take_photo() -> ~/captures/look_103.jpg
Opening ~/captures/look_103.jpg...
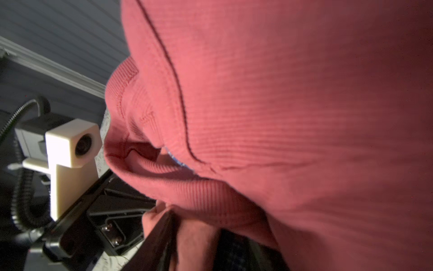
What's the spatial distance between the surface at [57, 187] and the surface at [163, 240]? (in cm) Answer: Around 12.1cm.
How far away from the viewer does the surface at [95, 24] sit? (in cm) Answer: Around 45.4cm.
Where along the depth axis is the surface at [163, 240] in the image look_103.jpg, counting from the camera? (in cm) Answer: Around 7.9cm.
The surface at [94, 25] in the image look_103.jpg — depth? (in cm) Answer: Around 45.9cm.
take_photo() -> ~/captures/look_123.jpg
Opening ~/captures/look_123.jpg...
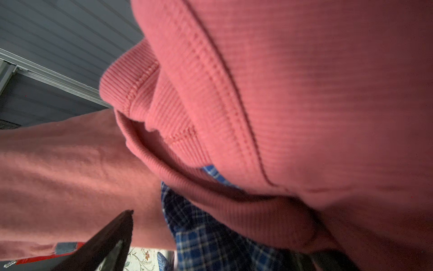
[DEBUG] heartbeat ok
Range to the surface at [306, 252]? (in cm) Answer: Around 6.4cm.
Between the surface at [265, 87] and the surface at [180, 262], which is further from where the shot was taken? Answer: The surface at [180, 262].
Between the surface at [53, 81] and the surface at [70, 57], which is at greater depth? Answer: The surface at [53, 81].
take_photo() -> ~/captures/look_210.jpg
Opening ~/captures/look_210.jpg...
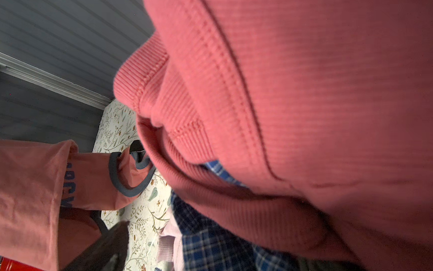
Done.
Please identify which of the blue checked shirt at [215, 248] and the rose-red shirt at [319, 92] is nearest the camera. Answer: The rose-red shirt.
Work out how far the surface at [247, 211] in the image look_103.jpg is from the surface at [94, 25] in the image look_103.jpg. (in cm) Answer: Around 63.1cm.
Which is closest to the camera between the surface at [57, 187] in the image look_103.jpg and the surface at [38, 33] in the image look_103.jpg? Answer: The surface at [57, 187] in the image look_103.jpg.
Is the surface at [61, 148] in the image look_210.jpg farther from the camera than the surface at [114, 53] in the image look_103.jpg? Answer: No.
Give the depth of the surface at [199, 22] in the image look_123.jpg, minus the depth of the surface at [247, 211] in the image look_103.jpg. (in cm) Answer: -2.6cm.
